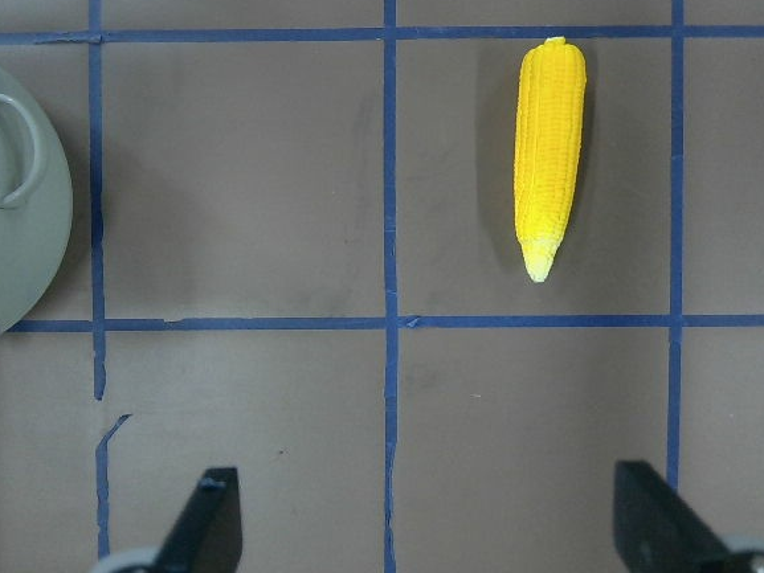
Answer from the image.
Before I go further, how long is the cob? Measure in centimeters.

It's about 18.7 cm long.

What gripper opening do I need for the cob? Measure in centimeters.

Roughly 4.6 cm.

